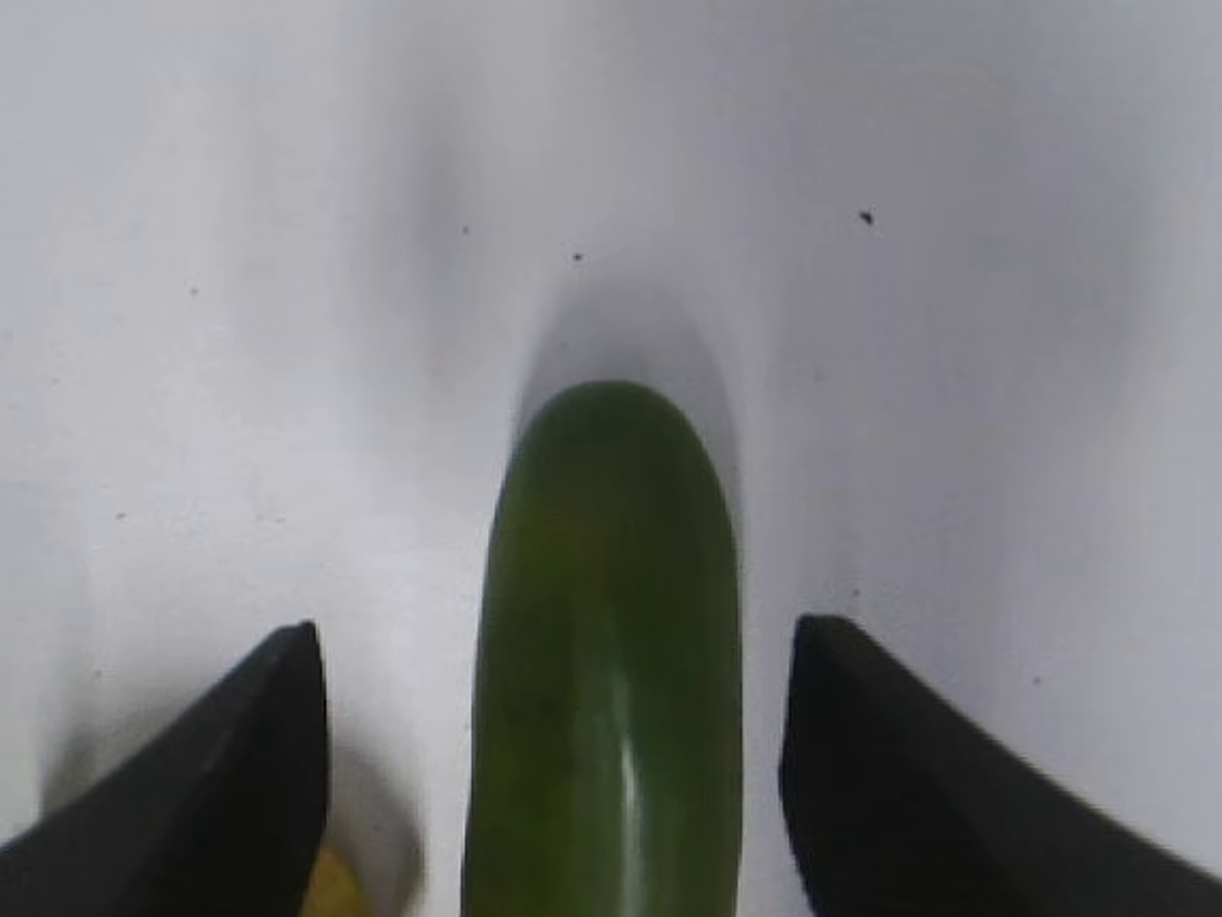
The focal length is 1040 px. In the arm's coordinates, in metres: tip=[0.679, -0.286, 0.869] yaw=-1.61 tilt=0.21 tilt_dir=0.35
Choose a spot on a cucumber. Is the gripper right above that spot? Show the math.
Cucumber: at (602, 728)
Spot straight below the gripper: (566, 600)
Gap right in the image ≈ 0.006 m
Gap up in the image ≈ -0.018 m
Image right, in the arm's axes = (cos(yaw), sin(yaw)) = (cos(-1.61), sin(-1.61)) = (-0.039, -0.999)
Image up, in the arm's axes = (-sin(yaw), cos(yaw)) = (0.999, -0.039)
Move = gap right × image right + gap up × image up = 0.006 × (-0.039, -0.999) + (-0.018) × (0.999, -0.039) = (-0.018, -0.005) m
New position = tip + move = (0.679, -0.286) + (-0.018, -0.005) = (0.661, -0.291) m
Distance to move = √((-0.018)² + (-0.005)²) = 0.019 m
Lined up (within 0.02 m)? 0.019 < 0.02, so yes
